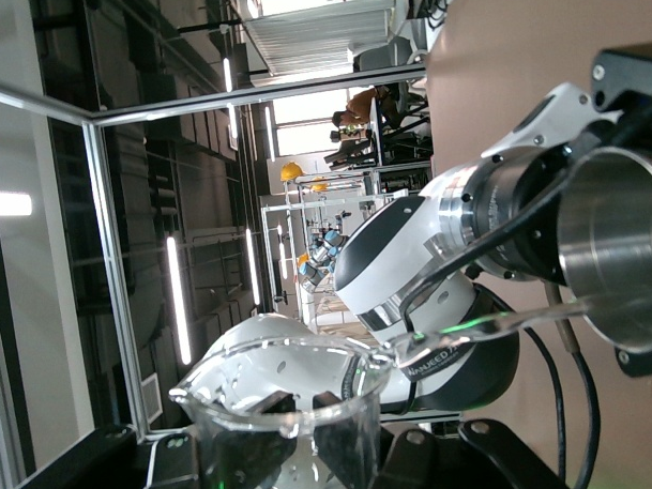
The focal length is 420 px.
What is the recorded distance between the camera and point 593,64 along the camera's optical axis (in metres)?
0.163

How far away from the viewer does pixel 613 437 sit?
1.619 ft

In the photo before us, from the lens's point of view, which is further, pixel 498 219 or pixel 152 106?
pixel 152 106

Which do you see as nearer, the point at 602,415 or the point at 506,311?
the point at 506,311

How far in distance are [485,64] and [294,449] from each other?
0.858m

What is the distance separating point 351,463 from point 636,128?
0.487 feet

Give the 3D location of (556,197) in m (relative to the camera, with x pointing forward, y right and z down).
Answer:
(0.176, 0.100, -0.020)

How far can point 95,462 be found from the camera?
0.299ft

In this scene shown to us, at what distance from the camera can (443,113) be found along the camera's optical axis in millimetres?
1159

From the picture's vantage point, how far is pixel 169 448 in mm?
105

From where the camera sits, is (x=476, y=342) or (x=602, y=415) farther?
(x=602, y=415)

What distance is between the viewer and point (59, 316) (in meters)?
2.418

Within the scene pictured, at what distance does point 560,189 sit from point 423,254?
154 millimetres

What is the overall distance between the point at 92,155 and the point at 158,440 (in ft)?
5.017

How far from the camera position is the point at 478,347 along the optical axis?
1.069 ft

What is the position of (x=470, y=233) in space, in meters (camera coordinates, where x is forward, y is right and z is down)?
(0.261, 0.092, -0.007)

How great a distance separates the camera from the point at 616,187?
11.8 centimetres

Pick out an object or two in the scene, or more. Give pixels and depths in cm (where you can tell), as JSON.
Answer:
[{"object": "glass cup", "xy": [282, 407]}, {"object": "metal cup", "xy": [621, 246], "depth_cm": 13.0}, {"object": "thin clear stream", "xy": [493, 326]}]
